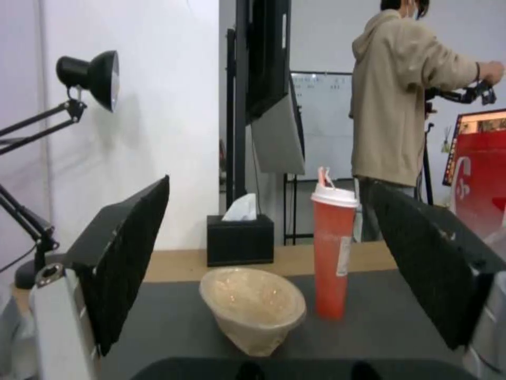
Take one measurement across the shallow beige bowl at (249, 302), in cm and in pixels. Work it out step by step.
True span ≈ 13.7 cm
Opposite edges: (222, 331), (275, 275)
Span in pixels = √((275 - 222)² + (331 - 275)²) = 77 px
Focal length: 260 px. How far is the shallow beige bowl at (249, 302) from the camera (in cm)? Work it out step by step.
Depth = focal length · true span / span in pixels = 260 · 13.7 / 77 = 46.3 cm
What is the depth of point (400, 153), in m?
1.26
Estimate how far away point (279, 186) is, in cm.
296.9
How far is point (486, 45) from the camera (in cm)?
306.9
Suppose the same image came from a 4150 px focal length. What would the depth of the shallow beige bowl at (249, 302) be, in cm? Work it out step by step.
Depth = focal length · true span / span in pixels = 4150 · 13.7 / 77 = 738.4 cm
